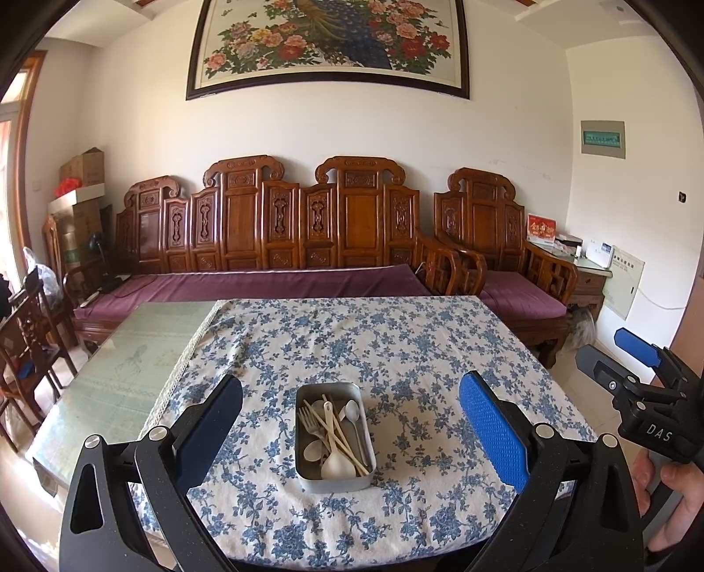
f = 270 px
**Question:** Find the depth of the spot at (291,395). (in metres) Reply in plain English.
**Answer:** From the look of it, the spot at (291,395) is 0.54 m from the camera.

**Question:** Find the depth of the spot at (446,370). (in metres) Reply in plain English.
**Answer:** From the look of it, the spot at (446,370) is 0.62 m from the camera.

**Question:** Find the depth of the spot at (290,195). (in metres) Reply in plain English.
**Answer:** From the look of it, the spot at (290,195) is 1.45 m from the camera.

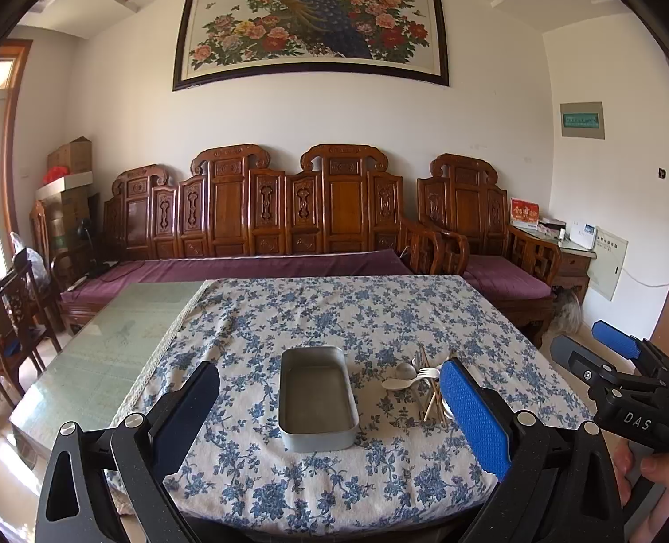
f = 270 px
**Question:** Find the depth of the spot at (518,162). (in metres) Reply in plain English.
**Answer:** From the look of it, the spot at (518,162) is 1.57 m from the camera.

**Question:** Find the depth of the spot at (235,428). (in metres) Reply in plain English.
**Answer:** From the look of it, the spot at (235,428) is 0.38 m from the camera.

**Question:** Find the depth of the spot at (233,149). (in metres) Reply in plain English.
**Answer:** From the look of it, the spot at (233,149) is 1.46 m from the camera.

